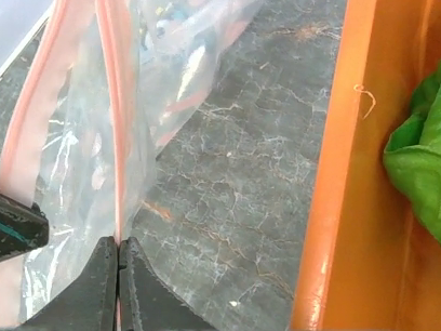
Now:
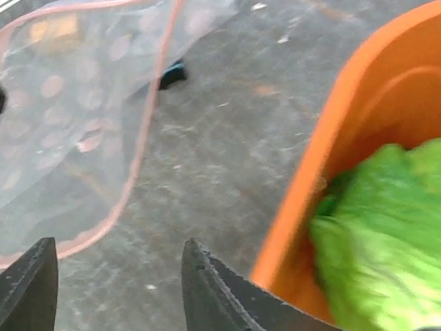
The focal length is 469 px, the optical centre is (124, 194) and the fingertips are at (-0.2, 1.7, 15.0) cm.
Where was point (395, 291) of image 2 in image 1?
out of view
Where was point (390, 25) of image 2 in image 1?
out of view
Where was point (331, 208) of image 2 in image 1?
[418, 133]
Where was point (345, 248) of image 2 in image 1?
out of view
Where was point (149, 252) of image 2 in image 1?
[222, 262]
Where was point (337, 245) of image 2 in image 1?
[437, 183]
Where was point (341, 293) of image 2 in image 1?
out of view
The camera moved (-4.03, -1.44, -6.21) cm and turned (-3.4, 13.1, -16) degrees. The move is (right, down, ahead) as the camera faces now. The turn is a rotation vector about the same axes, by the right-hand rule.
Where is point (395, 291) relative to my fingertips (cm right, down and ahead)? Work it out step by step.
Match in image 1: out of view, so can't triangulate
Estimated depth: about 20.5 cm
Right of the camera: about 12.0 cm
Down from the camera: about 4.3 cm
Offset = (right, down, depth) - fingertips = (12.0, 4.3, 20.5) - (-0.2, 1.7, 15.0) = (12.2, 2.6, 5.5) cm
Is that point where the fingertips would close? no
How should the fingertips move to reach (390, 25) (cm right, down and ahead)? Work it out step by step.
Match in image 1: out of view, so can't triangulate
Estimated depth: about 22.4 cm
Right of the camera: about 12.9 cm
Down from the camera: about -8.1 cm
Offset = (right, down, depth) - fingertips = (12.9, -8.1, 22.4) - (-0.2, 1.7, 15.0) = (13.1, -9.8, 7.4) cm
Is that point where the fingertips would close? no
